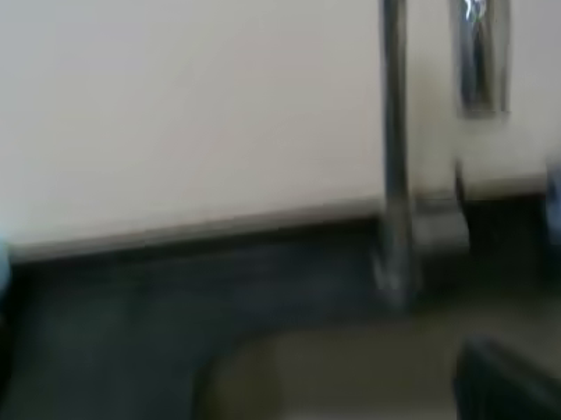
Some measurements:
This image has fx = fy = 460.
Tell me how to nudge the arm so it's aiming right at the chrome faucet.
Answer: Just 13.4 cm to the right and 4.0 cm up.
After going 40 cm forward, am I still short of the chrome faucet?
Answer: nope
